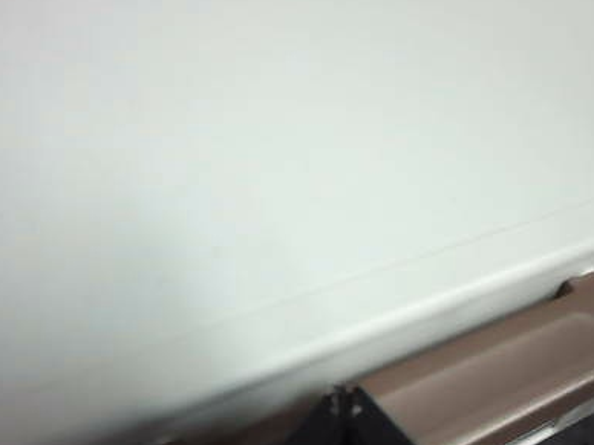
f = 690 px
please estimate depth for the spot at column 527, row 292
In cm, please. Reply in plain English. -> 17.1cm, roughly.
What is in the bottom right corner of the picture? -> It is a brownish-pink part with a smooth, shiny surface.
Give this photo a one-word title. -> Whiteness
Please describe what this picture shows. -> A blurry close-up of a plain white surface with a rounded edge, with a brownish-pink part and something dark along the bottom.
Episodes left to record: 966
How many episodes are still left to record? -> There are 966 episodes left to record.
